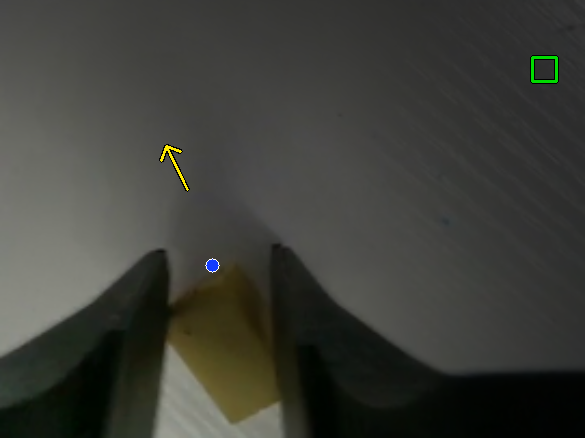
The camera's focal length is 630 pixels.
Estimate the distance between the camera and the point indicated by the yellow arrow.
From where the picture was taken, the point indicated by the yellow arrow is about 14.4 cm away.

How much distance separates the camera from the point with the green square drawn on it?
Relative to the camera, the point with the green square drawn on it sits at a depth of 13.0 cm.

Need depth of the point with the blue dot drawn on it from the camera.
By my estimate, the point with the blue dot drawn on it is 15.2 cm from the camera.

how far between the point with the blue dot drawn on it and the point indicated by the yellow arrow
Between the point with the blue dot drawn on it and the point indicated by the yellow arrow, the distance is 3.1 cm.

